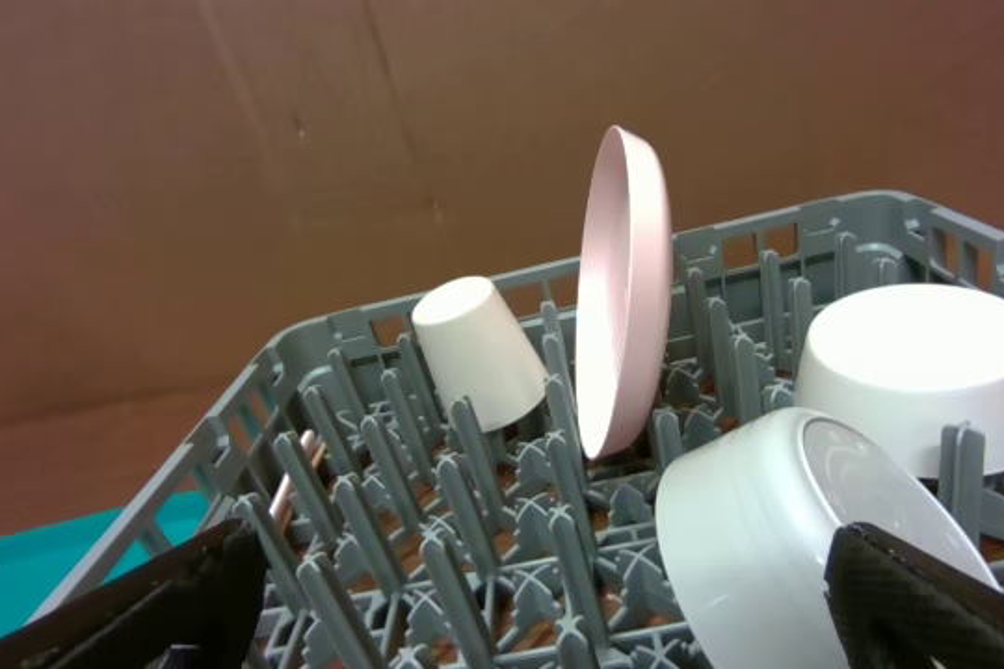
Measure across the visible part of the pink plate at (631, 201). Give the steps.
True span ≈ 15.3 cm
Edges: (611, 452), (637, 137)
Apparent span = √((637 - 611)² + (452 - 137)²) = 316 px
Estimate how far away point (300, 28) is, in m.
0.529
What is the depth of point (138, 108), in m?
0.565
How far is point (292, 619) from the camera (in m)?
0.321
